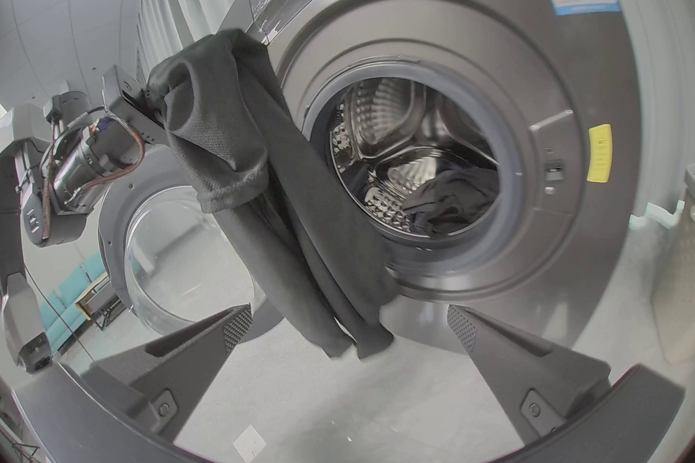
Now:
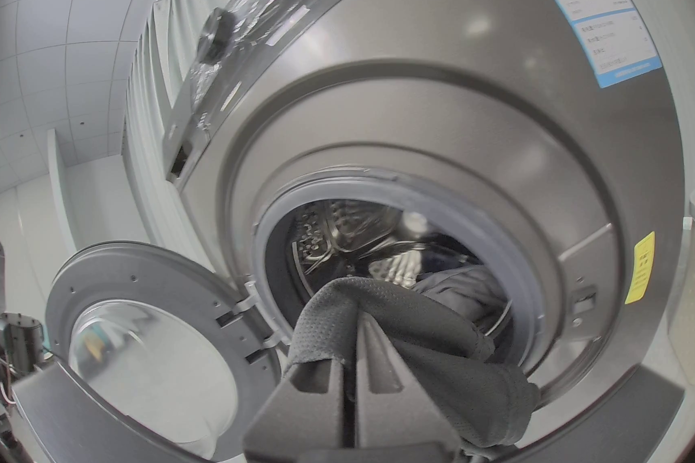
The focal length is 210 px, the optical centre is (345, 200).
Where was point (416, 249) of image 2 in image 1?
[433, 156]
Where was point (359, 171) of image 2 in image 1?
[395, 58]
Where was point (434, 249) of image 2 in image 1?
[449, 157]
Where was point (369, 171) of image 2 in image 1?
[402, 58]
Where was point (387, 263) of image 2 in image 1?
[405, 168]
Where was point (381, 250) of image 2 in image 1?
[400, 156]
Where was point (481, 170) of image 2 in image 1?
[476, 61]
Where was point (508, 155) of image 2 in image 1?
[494, 52]
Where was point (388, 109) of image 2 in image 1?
[418, 18]
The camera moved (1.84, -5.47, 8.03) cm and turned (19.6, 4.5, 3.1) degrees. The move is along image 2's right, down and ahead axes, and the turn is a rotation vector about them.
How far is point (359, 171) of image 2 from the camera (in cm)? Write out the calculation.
In image 1: (395, 58)
Lens distortion: too large to triangulate
Depth ≈ 14.7 cm
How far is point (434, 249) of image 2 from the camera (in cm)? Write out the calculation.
In image 1: (449, 157)
Lens distortion: too large to triangulate
Depth ≈ 44.1 cm
